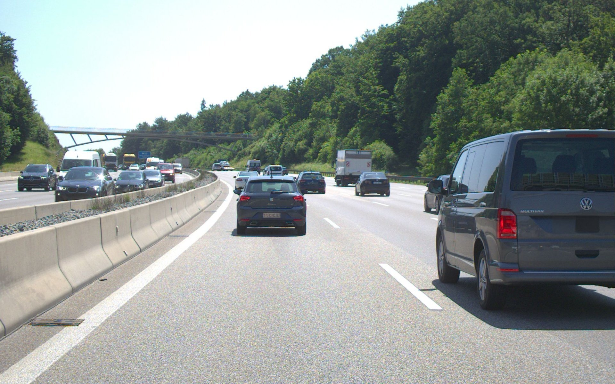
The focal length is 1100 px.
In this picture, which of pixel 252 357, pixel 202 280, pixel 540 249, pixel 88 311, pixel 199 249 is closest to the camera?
pixel 252 357

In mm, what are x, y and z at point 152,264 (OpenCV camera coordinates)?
(-2506, 1247, 18014)

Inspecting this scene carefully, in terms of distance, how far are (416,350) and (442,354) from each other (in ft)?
0.86

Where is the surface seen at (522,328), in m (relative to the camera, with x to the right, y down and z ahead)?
(2.14, 1.37, 10.78)

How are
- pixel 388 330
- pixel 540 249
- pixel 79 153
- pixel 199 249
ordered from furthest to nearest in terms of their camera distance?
pixel 79 153, pixel 199 249, pixel 388 330, pixel 540 249

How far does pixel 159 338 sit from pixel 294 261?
29.7ft

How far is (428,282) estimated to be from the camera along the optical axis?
15511 millimetres

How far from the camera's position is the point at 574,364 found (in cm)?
888

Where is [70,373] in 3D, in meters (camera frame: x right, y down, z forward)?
(-1.80, 1.41, 8.42)

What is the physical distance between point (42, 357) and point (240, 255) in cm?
1112

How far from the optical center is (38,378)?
815 cm

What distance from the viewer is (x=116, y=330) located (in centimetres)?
1061

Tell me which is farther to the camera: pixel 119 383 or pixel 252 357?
pixel 252 357

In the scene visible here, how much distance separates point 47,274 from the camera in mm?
12200

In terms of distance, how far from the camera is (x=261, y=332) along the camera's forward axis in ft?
34.6

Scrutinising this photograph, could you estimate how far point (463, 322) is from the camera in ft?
37.3

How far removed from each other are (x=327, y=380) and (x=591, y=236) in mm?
3287

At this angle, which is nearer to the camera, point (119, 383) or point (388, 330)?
point (119, 383)

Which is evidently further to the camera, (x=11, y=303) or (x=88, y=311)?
(x=88, y=311)

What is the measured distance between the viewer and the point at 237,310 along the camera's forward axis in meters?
12.2

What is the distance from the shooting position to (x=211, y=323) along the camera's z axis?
1111 centimetres

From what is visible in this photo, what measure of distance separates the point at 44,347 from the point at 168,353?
1.10 metres

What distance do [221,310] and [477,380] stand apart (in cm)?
452
